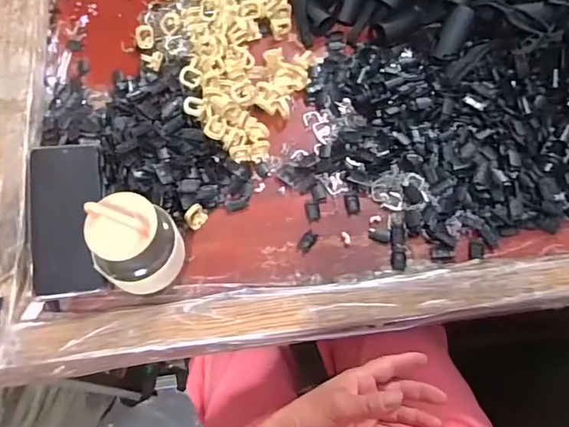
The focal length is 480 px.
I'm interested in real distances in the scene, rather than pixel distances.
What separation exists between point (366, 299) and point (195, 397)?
0.303 metres

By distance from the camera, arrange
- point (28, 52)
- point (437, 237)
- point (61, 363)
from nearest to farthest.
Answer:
1. point (61, 363)
2. point (437, 237)
3. point (28, 52)

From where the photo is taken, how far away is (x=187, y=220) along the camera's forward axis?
488 mm

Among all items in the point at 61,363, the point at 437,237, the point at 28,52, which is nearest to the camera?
the point at 61,363

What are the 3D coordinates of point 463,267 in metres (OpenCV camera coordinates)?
(0.176, 0.054, 0.483)

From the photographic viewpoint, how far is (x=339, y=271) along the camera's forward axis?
19.26 inches

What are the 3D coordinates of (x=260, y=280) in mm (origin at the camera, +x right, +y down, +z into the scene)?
(-25, 68, 484)

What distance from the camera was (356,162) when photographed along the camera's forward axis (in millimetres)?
527

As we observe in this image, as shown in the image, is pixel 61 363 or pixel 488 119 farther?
pixel 488 119

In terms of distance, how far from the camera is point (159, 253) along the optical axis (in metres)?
0.433

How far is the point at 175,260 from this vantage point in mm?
446

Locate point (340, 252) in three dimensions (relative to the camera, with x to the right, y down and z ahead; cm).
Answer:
(5.8, 4.0, 49.6)

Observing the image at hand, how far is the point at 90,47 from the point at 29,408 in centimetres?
52.5

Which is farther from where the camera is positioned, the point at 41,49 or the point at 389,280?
the point at 41,49

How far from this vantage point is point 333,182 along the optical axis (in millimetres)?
522

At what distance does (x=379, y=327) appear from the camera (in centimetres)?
45.8

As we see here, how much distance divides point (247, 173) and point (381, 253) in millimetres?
167

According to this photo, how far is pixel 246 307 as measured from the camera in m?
0.455

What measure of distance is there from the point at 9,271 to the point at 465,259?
45.2 centimetres

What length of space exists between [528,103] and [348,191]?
209mm

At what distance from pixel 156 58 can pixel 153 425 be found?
3.093 feet

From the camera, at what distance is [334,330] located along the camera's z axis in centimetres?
45.7

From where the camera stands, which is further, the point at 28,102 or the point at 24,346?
the point at 28,102
